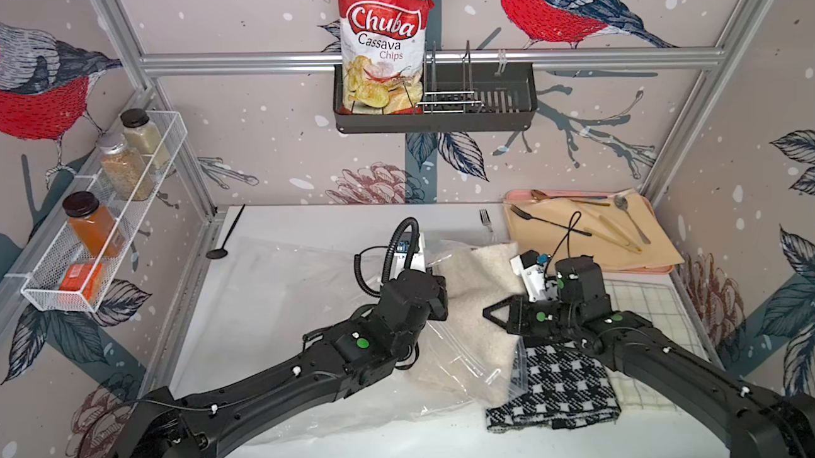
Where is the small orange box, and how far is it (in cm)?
(80, 277), 68.4 cm
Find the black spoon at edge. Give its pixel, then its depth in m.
(221, 253), 1.134 m
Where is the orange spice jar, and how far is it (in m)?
(94, 222), 0.675 m
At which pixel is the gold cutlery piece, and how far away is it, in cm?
(609, 225), 118.5 cm
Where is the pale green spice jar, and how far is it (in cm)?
(140, 132), 81.9 cm
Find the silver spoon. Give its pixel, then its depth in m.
(621, 202), 1.218 m
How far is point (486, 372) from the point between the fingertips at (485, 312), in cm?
12.9
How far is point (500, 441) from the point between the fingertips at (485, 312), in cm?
24.0
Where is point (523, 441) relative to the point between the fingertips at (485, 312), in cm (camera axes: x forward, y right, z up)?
-0.7, 7.0, -23.7
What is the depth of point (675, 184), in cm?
118.2
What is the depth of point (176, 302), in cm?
111.4
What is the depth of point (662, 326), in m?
0.943
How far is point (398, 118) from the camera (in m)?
0.923
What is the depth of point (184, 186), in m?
1.189
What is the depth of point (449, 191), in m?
1.267
